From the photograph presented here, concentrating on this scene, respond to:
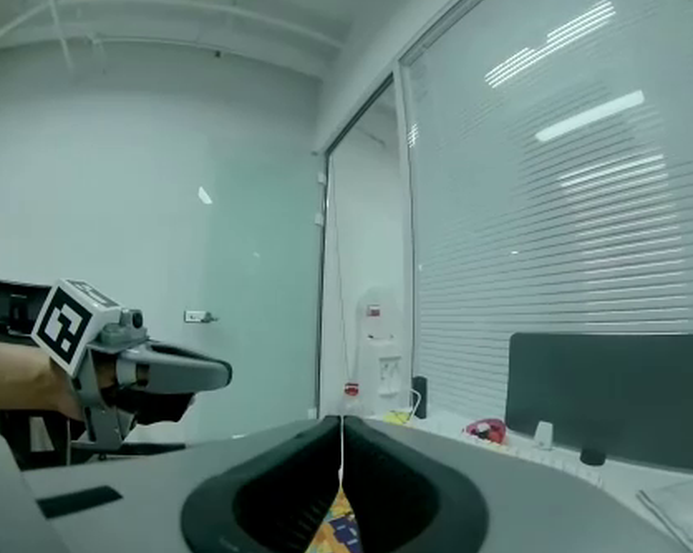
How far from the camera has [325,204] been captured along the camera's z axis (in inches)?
73.13

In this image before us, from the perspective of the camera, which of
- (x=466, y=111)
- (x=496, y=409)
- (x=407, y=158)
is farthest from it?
(x=407, y=158)

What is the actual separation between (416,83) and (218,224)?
1.447m

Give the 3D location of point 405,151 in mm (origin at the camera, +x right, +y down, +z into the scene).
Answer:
(256, -547, 1022)

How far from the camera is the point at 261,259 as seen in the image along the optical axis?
1658mm

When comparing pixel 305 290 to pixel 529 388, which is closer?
pixel 529 388

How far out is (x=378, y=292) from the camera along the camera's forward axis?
7.094 feet

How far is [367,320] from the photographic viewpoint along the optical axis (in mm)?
2113

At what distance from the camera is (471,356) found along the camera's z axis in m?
0.673

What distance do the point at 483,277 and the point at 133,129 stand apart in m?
2.450

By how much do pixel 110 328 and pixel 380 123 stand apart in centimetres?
240.2

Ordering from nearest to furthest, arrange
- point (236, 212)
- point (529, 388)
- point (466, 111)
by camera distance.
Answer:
point (529, 388)
point (466, 111)
point (236, 212)

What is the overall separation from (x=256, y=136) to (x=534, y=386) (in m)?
2.187

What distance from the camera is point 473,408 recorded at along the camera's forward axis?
2.068ft

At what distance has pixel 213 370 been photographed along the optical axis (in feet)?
0.687

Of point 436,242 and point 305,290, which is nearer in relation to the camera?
point 436,242

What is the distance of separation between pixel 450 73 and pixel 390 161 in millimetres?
1501

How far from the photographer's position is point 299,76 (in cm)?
202.8

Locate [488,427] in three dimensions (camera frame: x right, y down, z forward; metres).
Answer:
(0.327, 0.342, 0.470)

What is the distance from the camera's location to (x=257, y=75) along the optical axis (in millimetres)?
1884

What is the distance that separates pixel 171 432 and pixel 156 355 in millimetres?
1791

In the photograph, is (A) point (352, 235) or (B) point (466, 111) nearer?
(B) point (466, 111)

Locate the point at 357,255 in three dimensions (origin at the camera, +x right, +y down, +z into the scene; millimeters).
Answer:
(94, -181, 2162)
